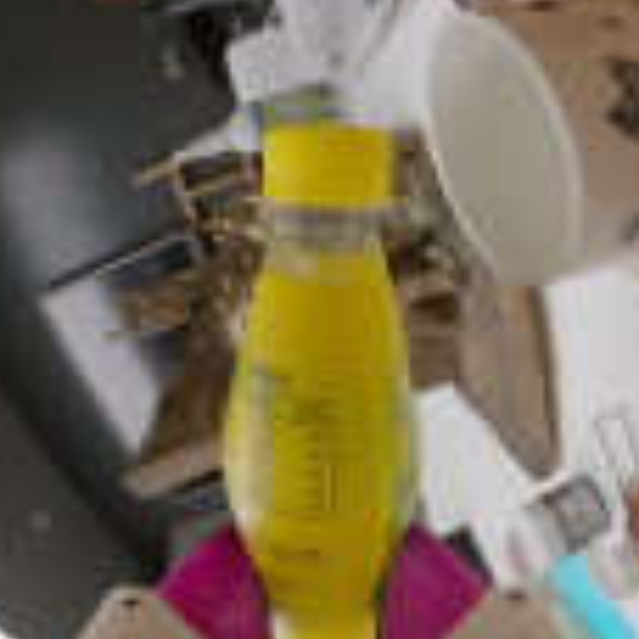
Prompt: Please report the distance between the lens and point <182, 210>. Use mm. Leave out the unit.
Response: 2251

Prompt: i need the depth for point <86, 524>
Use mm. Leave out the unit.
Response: 2733

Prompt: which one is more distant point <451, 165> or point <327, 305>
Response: point <451, 165>

